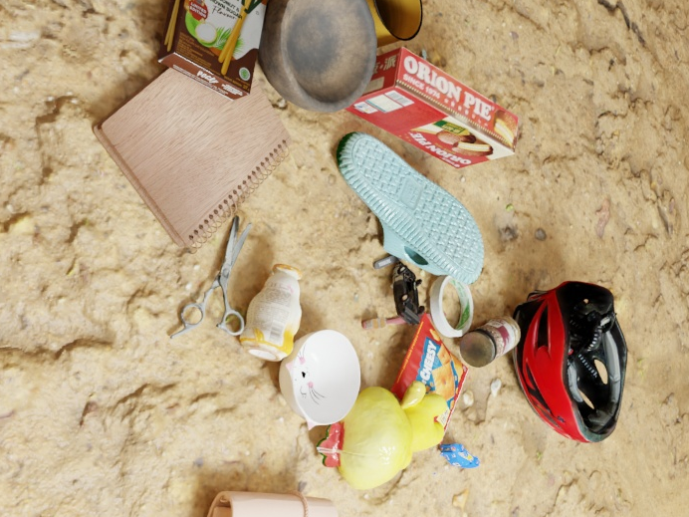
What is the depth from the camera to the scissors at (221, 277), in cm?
102.4
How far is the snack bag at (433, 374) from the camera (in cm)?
129.3
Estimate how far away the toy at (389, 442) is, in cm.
118.4
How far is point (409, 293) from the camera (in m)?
1.23
